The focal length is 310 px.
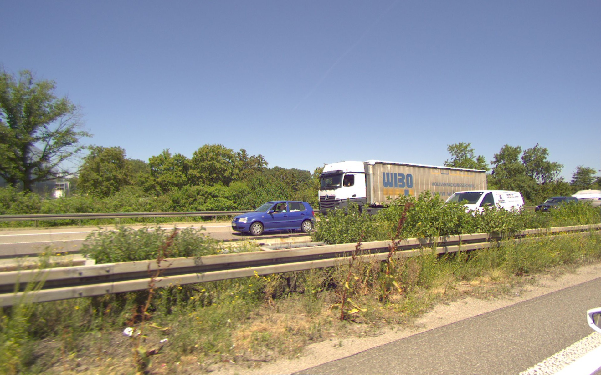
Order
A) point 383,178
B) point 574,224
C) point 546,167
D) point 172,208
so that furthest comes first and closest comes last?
point 546,167
point 172,208
point 383,178
point 574,224

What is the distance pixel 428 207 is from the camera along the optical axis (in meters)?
6.01

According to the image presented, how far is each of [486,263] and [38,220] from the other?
8.77 metres

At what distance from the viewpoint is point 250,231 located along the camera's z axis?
13.4 m

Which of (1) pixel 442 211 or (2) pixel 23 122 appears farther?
(2) pixel 23 122

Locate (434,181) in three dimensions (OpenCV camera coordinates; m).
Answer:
(10.31, -0.60, 24.01)

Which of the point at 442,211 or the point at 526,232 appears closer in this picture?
the point at 442,211

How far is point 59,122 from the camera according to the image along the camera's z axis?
3261cm

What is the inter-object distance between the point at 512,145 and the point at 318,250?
59509 mm

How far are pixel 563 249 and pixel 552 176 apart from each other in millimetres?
67207

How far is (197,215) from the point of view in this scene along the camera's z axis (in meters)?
23.7

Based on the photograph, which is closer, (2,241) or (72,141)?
(2,241)

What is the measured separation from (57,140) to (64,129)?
1.30 m

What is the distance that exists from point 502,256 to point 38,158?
39.5m

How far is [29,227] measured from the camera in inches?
233

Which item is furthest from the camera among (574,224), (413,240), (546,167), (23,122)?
(546,167)

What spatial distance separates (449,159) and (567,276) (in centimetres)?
4364

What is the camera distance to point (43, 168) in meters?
30.3

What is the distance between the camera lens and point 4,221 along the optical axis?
578cm

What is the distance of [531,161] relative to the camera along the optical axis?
2154 inches

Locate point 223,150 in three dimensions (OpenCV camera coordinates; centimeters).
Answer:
(-1499, -720, 5861)

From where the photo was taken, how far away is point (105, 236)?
357cm

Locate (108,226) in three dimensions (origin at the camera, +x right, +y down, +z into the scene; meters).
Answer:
(-2.21, 0.40, 3.51)
